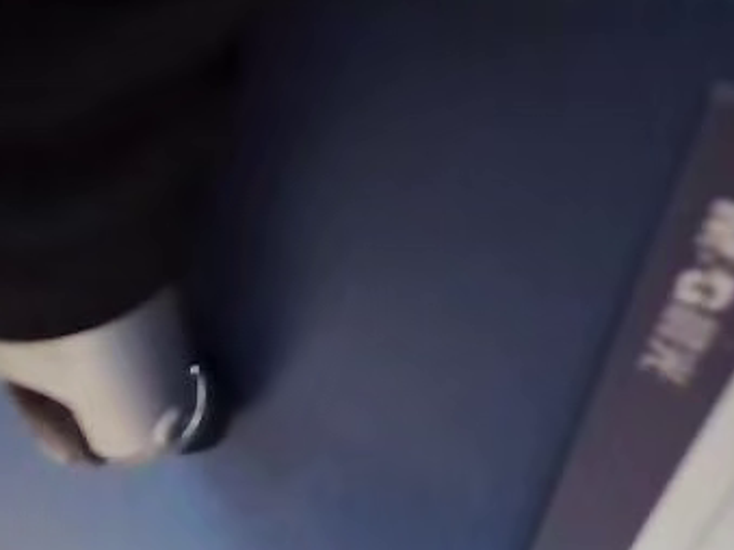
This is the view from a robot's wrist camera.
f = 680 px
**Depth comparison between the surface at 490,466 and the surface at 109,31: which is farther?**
the surface at 490,466

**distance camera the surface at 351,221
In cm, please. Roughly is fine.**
7 cm

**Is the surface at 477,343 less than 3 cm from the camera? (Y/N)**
N

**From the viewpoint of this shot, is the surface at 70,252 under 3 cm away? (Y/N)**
N

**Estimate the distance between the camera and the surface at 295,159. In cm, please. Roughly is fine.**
7 cm

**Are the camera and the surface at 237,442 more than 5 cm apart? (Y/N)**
Y

